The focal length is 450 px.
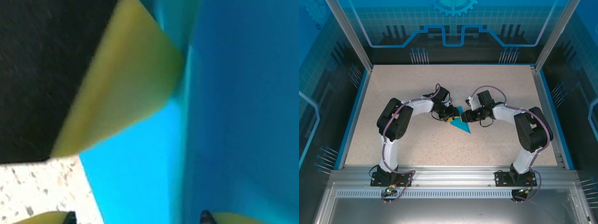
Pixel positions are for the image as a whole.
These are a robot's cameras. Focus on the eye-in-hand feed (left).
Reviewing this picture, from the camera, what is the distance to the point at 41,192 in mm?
172

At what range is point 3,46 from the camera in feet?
0.248

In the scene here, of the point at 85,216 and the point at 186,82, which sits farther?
the point at 85,216

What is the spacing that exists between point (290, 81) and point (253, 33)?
0.017 meters

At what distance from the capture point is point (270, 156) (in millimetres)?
122

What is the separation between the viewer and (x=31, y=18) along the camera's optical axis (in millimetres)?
75

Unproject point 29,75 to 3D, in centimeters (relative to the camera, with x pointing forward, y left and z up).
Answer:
(7.9, 2.1, 0.6)

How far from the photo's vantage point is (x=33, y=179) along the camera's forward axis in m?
0.174

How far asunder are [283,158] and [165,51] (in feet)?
0.148

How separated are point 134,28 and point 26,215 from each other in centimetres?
11.7

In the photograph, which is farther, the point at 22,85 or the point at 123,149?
the point at 123,149

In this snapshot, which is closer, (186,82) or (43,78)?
(43,78)

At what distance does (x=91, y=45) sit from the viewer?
0.081m

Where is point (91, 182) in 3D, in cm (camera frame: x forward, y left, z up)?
(15.8, 2.0, -2.4)

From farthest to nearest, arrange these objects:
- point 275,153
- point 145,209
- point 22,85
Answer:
point 145,209
point 275,153
point 22,85

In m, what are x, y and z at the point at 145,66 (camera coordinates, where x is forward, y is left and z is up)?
(0.095, 0.001, 0.010)

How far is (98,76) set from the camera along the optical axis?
0.084m

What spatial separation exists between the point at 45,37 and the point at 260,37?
66mm

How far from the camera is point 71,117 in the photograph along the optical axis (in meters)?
0.085

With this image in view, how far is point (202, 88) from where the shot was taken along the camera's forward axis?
0.132 meters

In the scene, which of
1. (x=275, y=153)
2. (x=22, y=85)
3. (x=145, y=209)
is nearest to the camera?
(x=22, y=85)

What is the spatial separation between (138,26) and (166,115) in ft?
0.188

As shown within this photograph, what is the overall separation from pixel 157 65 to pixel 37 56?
3.0 centimetres
